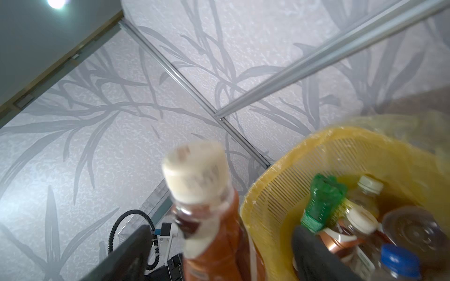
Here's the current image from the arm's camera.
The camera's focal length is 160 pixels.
- TCP lateral offset to the yellow bin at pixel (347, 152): right 223mm
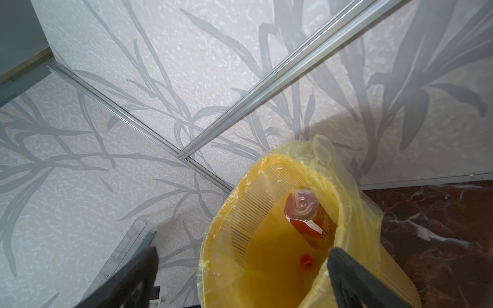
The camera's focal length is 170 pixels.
- TCP lateral offset to the red-and-gold labelled bottle: right 130mm
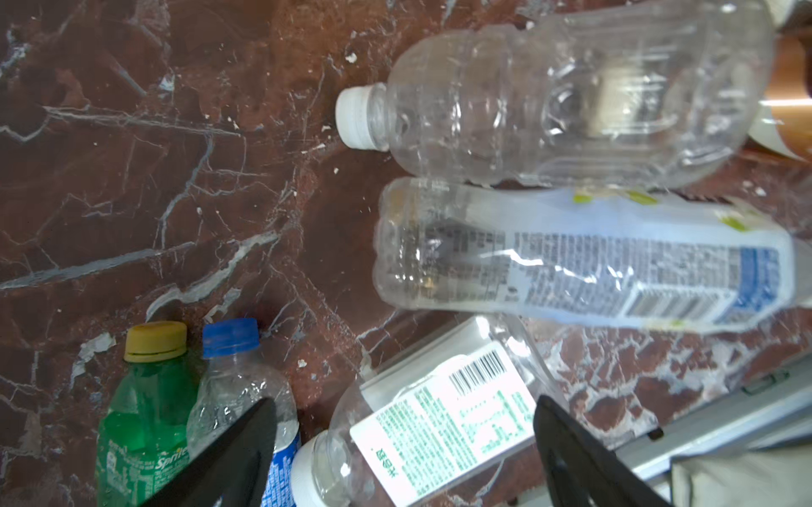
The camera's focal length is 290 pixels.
- TCP lateral offset to the green bottle: left 152mm
